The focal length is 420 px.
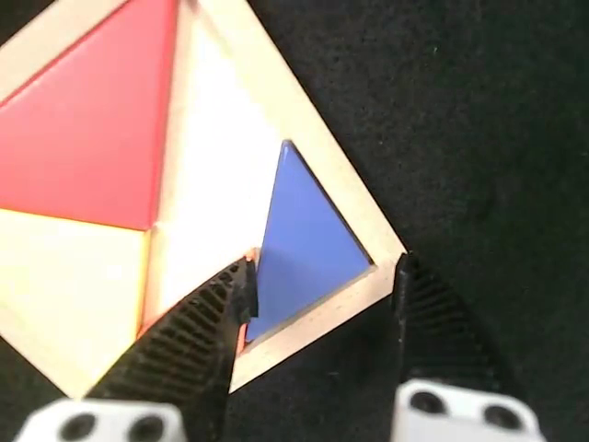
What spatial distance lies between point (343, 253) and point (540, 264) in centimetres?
7.3

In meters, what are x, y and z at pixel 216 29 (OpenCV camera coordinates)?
(-0.020, -0.051, 0.116)

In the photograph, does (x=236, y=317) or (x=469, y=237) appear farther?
(x=469, y=237)

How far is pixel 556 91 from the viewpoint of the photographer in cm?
13.3

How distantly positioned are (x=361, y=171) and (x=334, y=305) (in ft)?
0.153

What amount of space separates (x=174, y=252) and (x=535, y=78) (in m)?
0.127

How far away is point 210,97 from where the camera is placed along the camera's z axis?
4.80 inches

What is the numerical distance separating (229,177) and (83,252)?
0.168ft

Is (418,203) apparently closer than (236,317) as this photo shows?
No

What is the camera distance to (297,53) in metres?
0.122

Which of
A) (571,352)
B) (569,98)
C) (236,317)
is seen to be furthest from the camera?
(571,352)

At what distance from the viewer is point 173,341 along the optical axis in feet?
0.310

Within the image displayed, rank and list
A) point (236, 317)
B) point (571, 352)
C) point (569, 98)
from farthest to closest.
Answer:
point (571, 352) → point (569, 98) → point (236, 317)

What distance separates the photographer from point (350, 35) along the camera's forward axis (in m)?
0.122

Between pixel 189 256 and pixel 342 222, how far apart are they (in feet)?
0.169

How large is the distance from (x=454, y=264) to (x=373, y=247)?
0.105 feet

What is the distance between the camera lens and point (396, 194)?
0.453 ft

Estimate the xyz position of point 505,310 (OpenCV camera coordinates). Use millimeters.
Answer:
(80, 36, 155)

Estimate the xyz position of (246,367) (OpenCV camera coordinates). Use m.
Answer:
(-0.015, 0.054, 0.148)

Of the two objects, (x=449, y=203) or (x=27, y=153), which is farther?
(x=449, y=203)

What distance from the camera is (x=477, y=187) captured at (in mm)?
140

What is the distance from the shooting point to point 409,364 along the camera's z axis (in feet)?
0.280

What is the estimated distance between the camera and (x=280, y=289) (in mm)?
142
